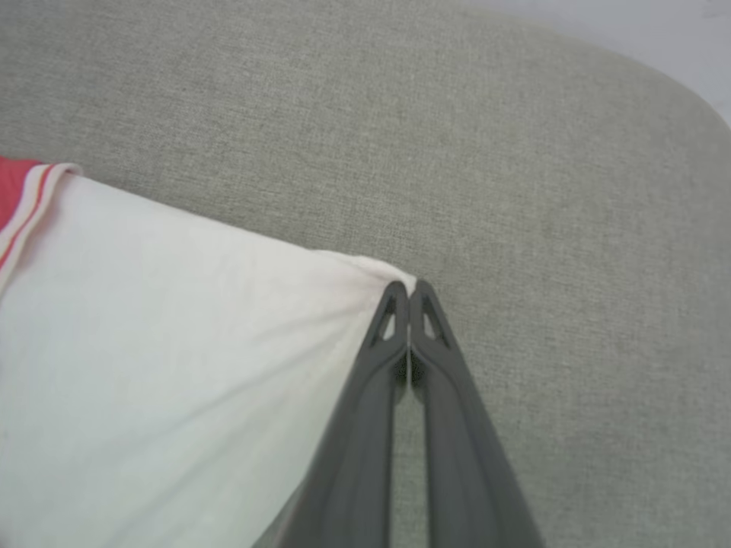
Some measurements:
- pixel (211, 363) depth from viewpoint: 13.9 cm
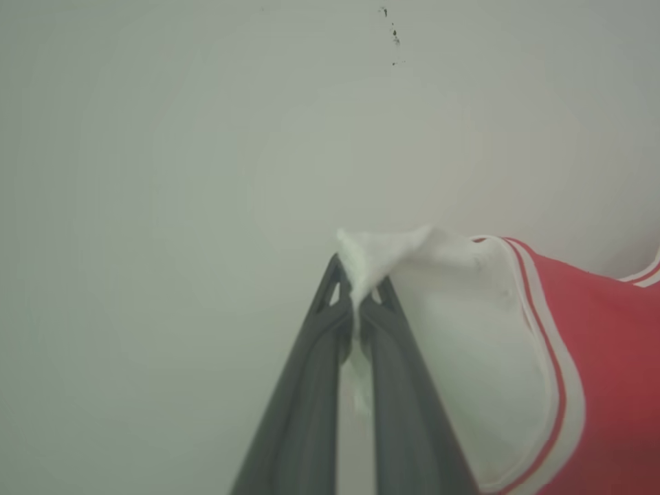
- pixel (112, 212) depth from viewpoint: 26.7 cm
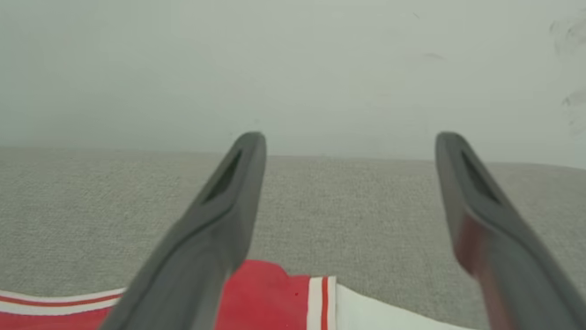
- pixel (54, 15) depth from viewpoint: 56.0 cm
